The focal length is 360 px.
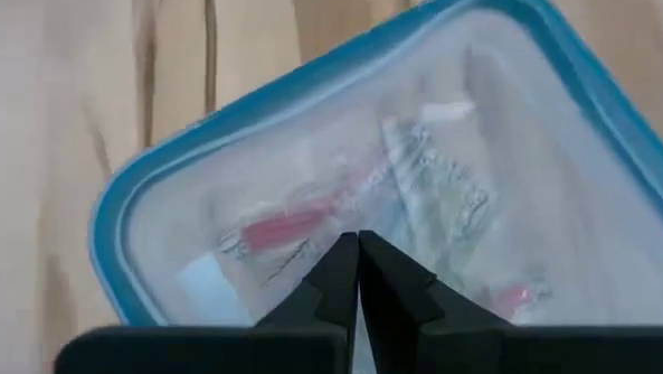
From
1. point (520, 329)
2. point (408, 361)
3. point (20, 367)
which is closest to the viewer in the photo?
point (520, 329)

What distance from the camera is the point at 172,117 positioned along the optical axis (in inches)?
6.97

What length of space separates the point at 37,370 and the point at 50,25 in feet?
0.53

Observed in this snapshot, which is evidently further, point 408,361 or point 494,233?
point 494,233

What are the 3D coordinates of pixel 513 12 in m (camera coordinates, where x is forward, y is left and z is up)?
(0.208, -0.105, 0.100)

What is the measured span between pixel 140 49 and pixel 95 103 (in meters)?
0.04

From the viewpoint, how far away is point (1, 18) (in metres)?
0.17

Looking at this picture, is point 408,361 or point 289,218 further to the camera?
point 289,218

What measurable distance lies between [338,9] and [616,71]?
6.37 inches

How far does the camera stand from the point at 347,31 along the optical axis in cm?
19.4

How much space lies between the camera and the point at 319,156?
0.582 ft

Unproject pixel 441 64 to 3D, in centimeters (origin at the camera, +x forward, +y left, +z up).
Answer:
(19.5, -5.9, 6.6)

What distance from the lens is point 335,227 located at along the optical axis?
172mm

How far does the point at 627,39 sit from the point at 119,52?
281 mm

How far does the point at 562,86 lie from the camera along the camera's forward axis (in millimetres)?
204

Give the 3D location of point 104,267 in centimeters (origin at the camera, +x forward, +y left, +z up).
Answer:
(16.1, 10.2, -3.6)

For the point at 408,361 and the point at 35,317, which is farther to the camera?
the point at 35,317

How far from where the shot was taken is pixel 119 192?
0.550 feet

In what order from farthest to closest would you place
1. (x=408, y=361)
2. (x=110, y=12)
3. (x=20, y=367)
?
1. (x=110, y=12)
2. (x=20, y=367)
3. (x=408, y=361)

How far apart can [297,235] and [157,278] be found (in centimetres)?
6.6

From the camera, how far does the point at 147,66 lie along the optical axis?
180 millimetres

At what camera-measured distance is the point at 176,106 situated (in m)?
0.18
